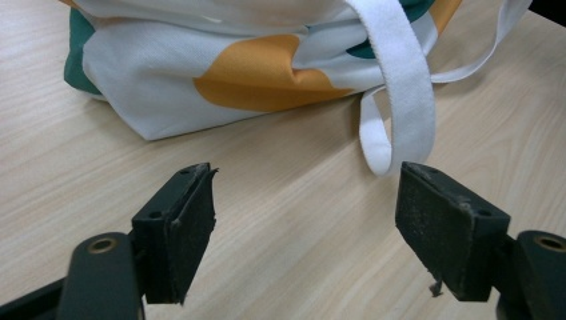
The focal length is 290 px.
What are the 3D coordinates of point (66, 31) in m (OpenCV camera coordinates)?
(-0.176, -0.104, 0.233)

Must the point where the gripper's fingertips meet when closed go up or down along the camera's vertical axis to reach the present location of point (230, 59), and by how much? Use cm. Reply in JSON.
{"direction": "up", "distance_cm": 5.5}

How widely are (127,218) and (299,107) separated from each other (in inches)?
5.47

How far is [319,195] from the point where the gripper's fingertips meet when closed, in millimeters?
68

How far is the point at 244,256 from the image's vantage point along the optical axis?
0.15 metres

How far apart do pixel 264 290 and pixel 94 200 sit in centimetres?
10.0

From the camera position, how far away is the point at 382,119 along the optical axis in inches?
8.98

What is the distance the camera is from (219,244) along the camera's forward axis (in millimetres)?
148

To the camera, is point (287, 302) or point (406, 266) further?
point (406, 266)

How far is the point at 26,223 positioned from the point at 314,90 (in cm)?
16.0

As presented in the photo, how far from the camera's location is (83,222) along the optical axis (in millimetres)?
143

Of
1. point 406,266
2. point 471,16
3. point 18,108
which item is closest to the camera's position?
point 406,266

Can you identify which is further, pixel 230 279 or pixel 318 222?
pixel 318 222

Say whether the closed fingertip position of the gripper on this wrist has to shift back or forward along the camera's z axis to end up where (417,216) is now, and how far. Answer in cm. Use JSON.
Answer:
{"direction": "back", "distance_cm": 2.6}

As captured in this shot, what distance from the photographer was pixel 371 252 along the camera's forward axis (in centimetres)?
16.0

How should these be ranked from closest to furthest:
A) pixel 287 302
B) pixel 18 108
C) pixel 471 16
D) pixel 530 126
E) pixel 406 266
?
pixel 287 302
pixel 406 266
pixel 18 108
pixel 530 126
pixel 471 16

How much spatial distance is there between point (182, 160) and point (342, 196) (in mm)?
101

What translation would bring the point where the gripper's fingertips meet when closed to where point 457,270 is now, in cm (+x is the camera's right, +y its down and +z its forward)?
(3.3, 2.1, -4.2)

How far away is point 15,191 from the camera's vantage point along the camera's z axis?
14.7cm

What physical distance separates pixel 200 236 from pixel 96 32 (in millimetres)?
130

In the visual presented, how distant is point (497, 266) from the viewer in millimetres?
66

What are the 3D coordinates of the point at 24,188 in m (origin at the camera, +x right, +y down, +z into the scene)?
(-0.133, 0.015, 0.149)

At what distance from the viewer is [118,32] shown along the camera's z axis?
143 mm

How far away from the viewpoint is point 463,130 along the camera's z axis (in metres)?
0.24

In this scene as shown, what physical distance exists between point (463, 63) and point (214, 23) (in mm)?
287

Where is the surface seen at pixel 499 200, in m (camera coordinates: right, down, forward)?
(0.152, 0.029, 0.200)
